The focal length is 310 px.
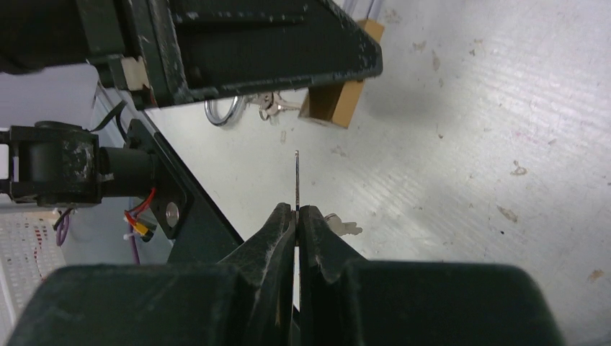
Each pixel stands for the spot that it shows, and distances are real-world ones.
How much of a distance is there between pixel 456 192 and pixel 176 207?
0.309m

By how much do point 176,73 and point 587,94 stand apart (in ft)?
0.590

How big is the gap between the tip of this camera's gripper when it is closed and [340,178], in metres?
0.091

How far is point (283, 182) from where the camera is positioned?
0.271m

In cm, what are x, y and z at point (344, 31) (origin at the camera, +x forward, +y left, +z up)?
(11.8, -1.5, 5.4)

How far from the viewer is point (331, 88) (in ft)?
0.442

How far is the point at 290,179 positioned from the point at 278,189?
0.017 meters

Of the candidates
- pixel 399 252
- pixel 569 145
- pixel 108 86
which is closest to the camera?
pixel 108 86

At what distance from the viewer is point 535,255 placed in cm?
15.6

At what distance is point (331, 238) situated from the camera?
98 millimetres

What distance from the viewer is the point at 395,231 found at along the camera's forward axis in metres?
0.205

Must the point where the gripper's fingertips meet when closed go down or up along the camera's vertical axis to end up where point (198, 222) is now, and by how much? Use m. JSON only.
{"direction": "down", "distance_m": 0.038}

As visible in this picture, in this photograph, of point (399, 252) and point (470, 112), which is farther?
point (399, 252)

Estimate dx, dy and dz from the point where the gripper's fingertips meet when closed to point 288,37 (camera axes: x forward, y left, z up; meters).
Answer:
(-0.037, 0.002, 0.067)

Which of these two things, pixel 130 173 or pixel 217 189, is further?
pixel 130 173

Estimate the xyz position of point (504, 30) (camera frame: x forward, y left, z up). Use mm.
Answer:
(168, -109, 77)

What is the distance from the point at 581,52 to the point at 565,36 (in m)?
0.011

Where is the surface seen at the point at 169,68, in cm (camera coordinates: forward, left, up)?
(8.8, 3.8, 2.9)

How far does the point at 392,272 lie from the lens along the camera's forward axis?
3.4 centimetres

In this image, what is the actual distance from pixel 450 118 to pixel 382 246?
92 millimetres

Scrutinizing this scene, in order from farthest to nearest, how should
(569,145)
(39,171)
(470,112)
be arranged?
(39,171) → (470,112) → (569,145)

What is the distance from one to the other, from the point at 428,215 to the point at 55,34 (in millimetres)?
198

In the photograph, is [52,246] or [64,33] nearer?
[64,33]

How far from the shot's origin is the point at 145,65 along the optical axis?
0.284ft

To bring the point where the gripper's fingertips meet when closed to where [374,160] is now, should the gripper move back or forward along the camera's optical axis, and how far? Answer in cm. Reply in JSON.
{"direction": "forward", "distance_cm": 6.7}

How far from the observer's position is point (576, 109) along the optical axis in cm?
14.8

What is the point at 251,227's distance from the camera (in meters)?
0.297
